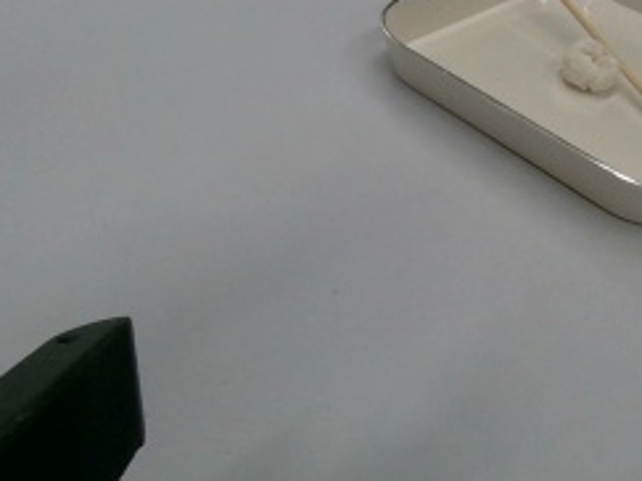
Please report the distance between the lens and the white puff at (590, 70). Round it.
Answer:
around 9 inches
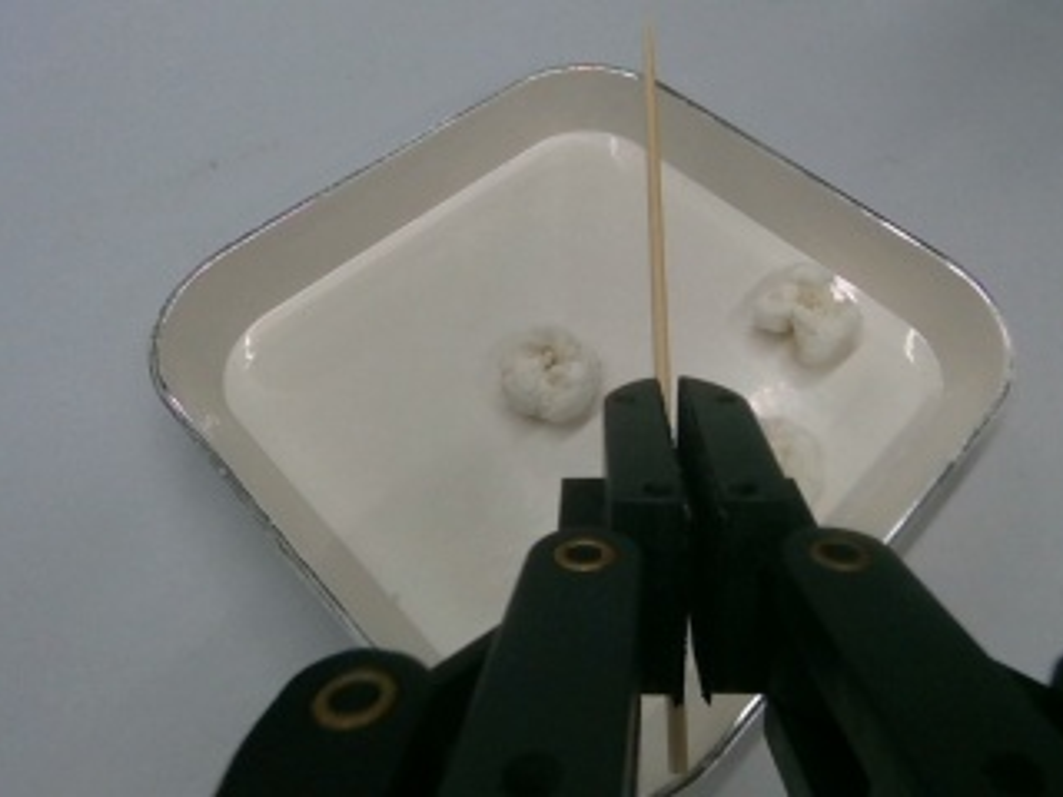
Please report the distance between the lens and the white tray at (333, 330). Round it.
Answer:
around 7 inches
